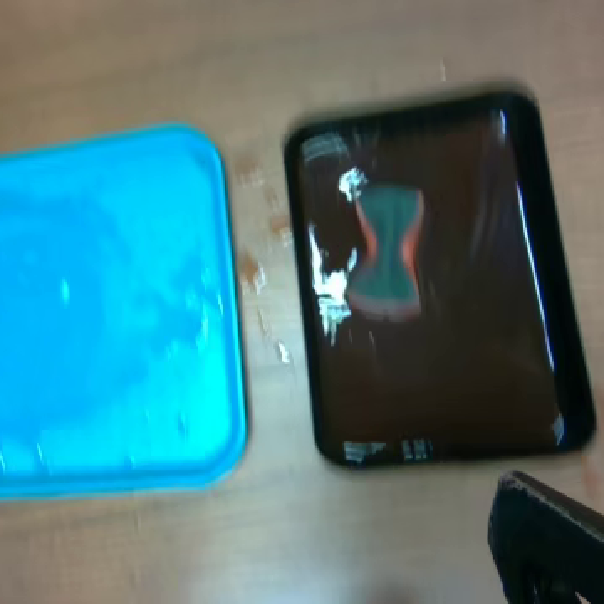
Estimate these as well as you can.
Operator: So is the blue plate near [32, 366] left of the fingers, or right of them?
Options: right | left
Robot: left
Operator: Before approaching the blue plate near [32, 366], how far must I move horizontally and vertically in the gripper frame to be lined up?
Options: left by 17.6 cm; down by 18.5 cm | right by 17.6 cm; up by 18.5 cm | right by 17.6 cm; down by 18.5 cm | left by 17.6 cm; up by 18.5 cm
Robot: left by 17.6 cm; down by 18.5 cm
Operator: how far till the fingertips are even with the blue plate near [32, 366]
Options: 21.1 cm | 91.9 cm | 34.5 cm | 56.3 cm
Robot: 34.5 cm
